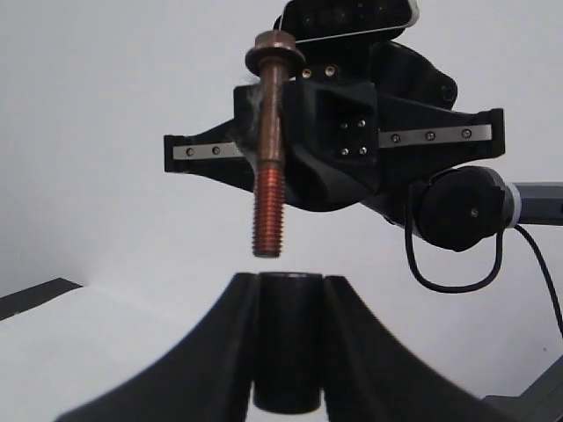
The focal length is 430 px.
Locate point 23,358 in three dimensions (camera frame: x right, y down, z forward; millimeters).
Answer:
(-347, 223, 587)

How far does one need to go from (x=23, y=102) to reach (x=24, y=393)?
0.534 metres

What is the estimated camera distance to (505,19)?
56.7cm

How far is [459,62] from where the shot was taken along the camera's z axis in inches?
23.18

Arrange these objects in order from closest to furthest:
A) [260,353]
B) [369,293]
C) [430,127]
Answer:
[260,353]
[430,127]
[369,293]

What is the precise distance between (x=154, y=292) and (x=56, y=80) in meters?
0.422

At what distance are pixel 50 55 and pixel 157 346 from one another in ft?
1.784

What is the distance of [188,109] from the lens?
728 millimetres

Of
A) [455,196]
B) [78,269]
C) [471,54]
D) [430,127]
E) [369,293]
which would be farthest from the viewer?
[78,269]

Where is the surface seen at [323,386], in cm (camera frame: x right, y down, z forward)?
(1.0, 4.8, 10.8)

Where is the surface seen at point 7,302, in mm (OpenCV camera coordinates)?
(-446, 180, 713)

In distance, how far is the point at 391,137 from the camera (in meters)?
0.196

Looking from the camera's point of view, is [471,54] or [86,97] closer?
[471,54]

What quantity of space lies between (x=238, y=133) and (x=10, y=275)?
920 mm

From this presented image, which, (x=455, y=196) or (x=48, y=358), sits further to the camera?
(x=48, y=358)

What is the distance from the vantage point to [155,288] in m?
0.797

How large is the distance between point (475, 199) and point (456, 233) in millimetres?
26

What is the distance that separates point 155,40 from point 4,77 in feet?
1.075

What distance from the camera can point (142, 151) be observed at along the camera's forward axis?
0.766 m

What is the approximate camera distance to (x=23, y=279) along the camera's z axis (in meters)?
0.871

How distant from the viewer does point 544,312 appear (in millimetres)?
626

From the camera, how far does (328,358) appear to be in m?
0.102
